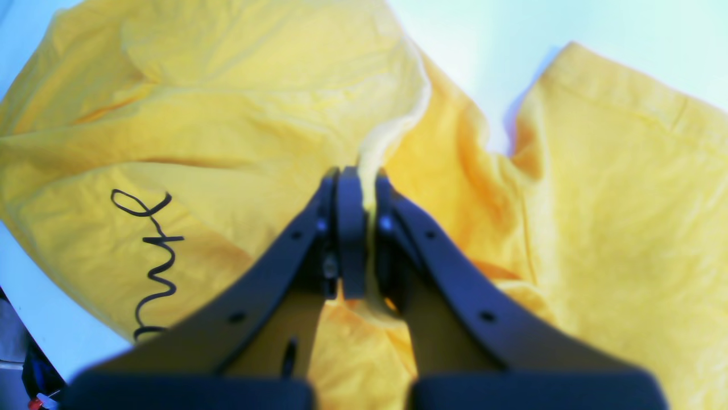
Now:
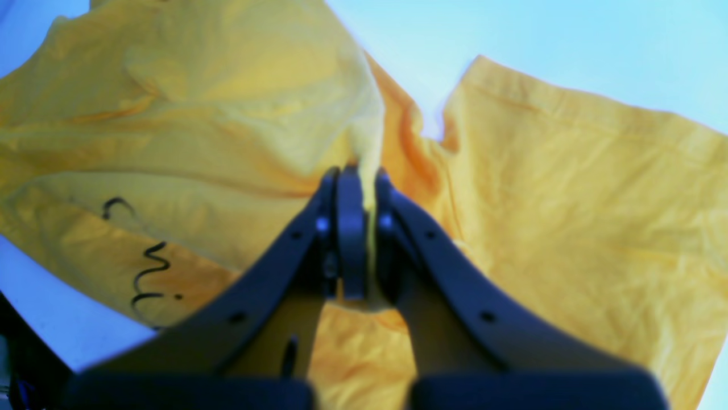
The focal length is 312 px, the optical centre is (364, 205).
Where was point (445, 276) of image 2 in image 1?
on the gripper
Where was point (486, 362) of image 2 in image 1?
on the gripper
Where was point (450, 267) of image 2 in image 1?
on the gripper
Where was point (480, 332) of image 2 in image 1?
on the gripper
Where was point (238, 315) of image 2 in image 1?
on the gripper
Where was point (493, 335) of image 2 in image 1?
on the gripper
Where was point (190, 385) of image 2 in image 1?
on the gripper
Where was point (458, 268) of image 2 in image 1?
on the gripper
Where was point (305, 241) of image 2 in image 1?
on the gripper
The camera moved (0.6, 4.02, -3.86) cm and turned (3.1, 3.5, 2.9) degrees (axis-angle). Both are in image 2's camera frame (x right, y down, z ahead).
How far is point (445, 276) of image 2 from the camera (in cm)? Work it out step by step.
Match in image 1: it moves with the camera, so can't triangulate
Depth: about 6.7 cm
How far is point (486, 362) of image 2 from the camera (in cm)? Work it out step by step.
Match in image 1: it moves with the camera, so can't triangulate
Depth: about 5.0 cm
